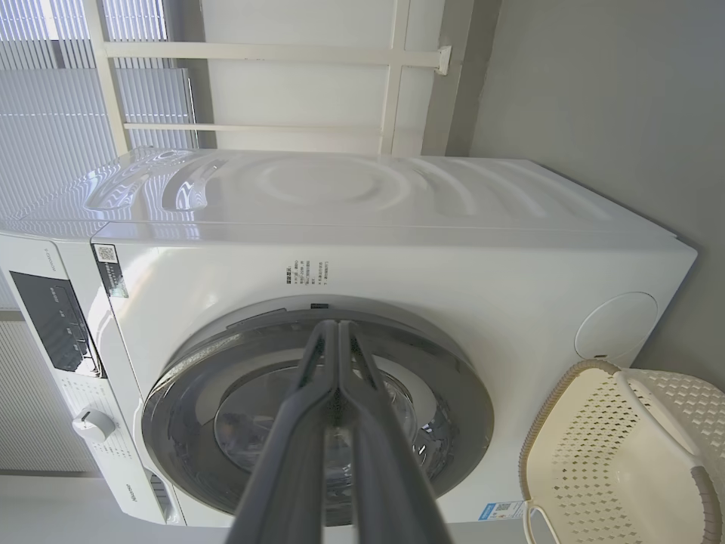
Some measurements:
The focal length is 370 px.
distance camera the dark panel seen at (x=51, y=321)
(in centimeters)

Its depth is about 38.5 centimeters.

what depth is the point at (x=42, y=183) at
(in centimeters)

Roughly 100.2 centimeters.

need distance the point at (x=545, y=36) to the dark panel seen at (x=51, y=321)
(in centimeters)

Around 96.0 centimeters.

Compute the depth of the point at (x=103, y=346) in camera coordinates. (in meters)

Its depth is about 0.406 meters.

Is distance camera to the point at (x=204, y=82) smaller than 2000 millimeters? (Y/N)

Y

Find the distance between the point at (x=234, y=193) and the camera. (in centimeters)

Somewhere near 47.7 centimeters.

